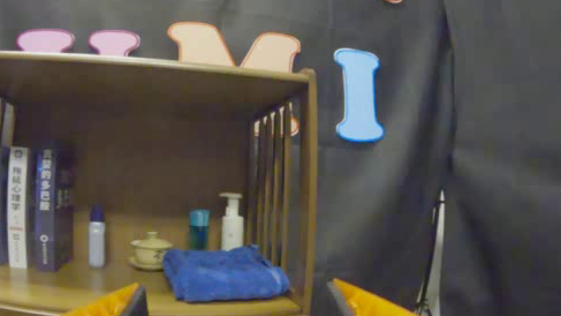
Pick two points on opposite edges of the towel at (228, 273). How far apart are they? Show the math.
Actual size ≈ 17.4 cm
Opposite edges: (166, 276), (283, 271)
Apparent size = sqrt((283 - 166)^2 + (276 - 271)^2) = 117 px
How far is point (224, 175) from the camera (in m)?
0.831
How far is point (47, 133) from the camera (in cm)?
73.6
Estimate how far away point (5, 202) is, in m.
0.571
